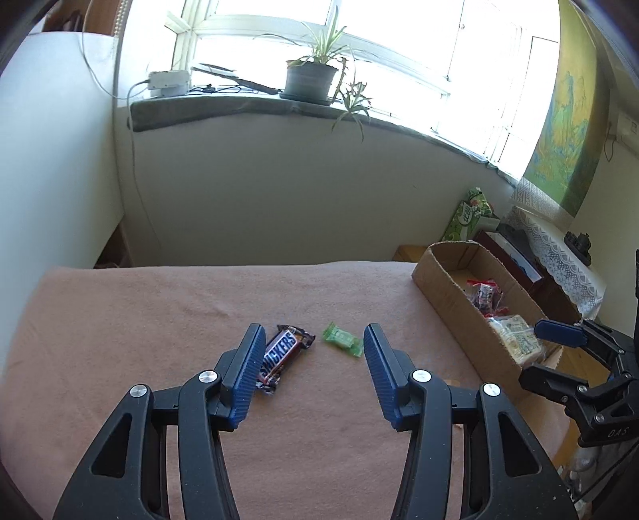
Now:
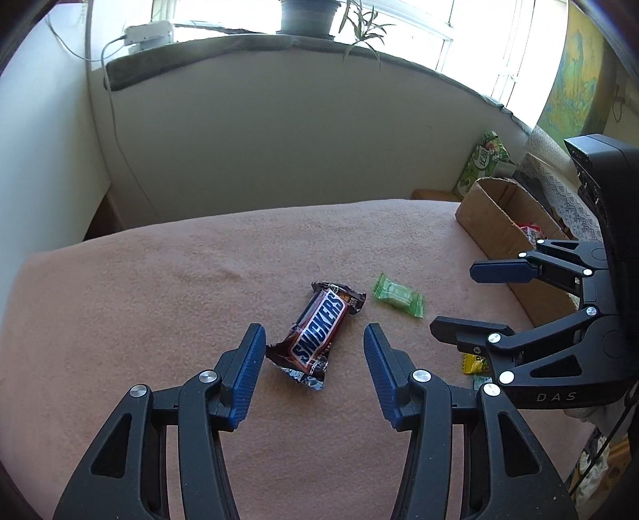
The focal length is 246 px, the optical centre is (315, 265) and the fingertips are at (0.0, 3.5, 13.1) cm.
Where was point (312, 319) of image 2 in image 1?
[272, 348]
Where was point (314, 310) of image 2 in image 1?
[275, 343]
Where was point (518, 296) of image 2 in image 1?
[462, 346]
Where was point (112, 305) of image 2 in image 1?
[130, 322]
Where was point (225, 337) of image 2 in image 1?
[213, 354]
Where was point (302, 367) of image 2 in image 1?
[262, 379]
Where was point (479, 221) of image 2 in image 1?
[429, 281]
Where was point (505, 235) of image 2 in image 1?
[448, 294]
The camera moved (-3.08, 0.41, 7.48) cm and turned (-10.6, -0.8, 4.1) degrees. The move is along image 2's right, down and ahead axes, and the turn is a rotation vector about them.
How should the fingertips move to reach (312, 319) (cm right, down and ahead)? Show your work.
In image 1: (272, 348)
Lens distortion: too large to triangulate
Depth by eye ≈ 15.4 cm
Right of the camera = (x - centre x) × depth / focal length = (312 - 315) × 15.4 / 246 = -0.2 cm
Down from the camera = (y - centre y) × depth / focal length = (319 - 265) × 15.4 / 246 = 3.4 cm
Offset = (right, down, depth) - fingertips = (-0.2, 3.4, 15.4) - (0.0, 3.5, 13.1) = (-0.2, -0.1, 2.3) cm
Between the fingers? no
